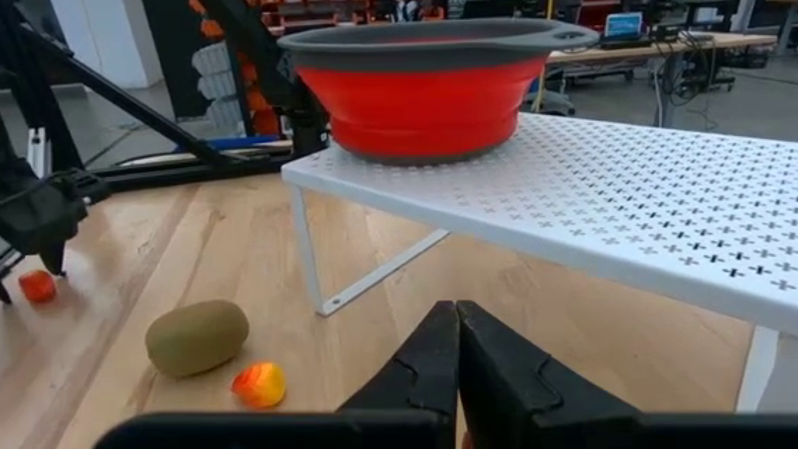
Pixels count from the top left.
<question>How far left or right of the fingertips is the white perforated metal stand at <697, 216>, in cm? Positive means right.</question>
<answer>+13</answer>
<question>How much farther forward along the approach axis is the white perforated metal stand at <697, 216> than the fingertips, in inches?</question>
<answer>4</answer>
